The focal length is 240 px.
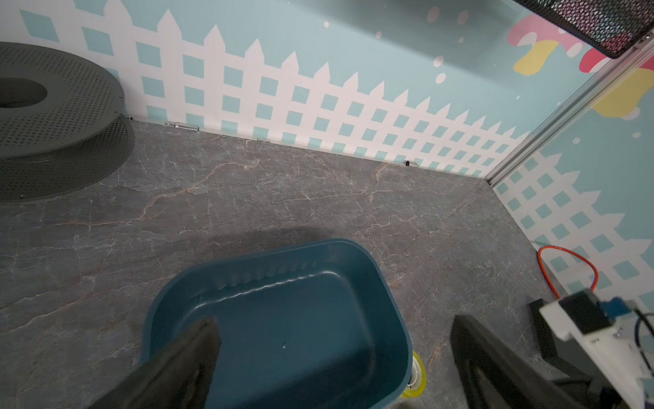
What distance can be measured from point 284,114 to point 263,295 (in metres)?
0.325

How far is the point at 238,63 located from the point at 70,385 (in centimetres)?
41.2

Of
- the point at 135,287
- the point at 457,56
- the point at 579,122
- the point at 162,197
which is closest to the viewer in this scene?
the point at 135,287

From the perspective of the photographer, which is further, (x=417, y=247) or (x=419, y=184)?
(x=419, y=184)

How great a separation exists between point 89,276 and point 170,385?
0.919 ft

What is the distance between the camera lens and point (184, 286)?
24.0 cm

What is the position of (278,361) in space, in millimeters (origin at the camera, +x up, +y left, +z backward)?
(-161, 53, -277)

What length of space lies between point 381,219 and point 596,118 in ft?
1.934

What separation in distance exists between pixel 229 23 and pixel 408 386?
520mm

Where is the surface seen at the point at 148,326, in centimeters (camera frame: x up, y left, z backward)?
(-9.2, 14.5, -20.5)

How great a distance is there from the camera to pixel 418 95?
508 mm

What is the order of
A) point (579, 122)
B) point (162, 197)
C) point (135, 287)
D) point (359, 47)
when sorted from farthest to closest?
1. point (579, 122)
2. point (359, 47)
3. point (162, 197)
4. point (135, 287)

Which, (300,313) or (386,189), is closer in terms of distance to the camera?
(300,313)

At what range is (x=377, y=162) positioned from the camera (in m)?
0.576

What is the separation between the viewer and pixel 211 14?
1.125ft

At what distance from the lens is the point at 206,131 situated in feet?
1.573

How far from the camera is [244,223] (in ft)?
1.187

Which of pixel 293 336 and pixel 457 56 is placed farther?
pixel 457 56

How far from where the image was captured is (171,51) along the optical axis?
368 mm

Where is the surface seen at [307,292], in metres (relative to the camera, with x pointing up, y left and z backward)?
(-0.110, 0.025, -0.333)

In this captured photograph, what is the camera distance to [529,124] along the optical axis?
63.3cm

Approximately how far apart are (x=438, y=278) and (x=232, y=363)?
1.130 ft

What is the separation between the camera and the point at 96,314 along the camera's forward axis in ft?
0.818
